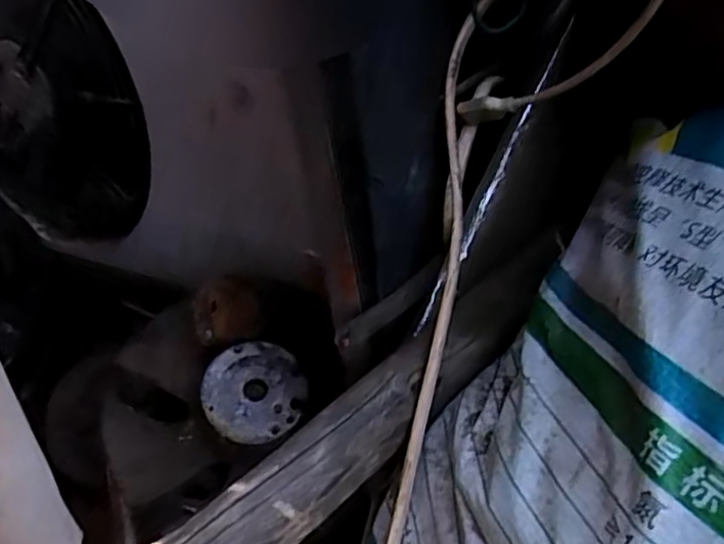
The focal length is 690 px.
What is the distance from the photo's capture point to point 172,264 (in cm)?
65.2

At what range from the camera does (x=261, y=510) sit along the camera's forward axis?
0.856ft

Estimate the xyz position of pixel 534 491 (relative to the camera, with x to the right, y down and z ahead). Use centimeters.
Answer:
(5.8, 7.4, 23.1)

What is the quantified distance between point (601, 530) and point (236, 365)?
27.6 centimetres

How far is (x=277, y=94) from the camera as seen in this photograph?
1.502ft

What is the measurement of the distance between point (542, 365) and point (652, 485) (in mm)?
78

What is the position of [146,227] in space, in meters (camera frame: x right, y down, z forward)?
(-0.203, -0.042, 0.651)

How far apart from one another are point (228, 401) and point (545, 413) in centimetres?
23.1

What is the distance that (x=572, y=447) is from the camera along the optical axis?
0.231 m

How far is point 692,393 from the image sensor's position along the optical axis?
0.651ft

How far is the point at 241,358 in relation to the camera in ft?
1.435

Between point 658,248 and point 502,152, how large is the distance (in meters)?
0.144

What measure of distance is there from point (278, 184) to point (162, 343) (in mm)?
167

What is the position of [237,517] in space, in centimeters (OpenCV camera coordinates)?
(-4.6, 9.2, 25.7)

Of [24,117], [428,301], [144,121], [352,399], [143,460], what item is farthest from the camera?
[24,117]

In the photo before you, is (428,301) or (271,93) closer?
(428,301)

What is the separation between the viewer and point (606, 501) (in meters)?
0.208

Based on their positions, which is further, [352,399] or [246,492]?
[352,399]

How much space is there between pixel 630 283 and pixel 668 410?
2.06 inches

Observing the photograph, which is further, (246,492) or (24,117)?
(24,117)

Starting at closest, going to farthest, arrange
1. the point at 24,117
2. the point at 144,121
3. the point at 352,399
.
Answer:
1. the point at 352,399
2. the point at 144,121
3. the point at 24,117

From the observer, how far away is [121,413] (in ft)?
1.426

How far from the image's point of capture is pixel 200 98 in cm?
50.9
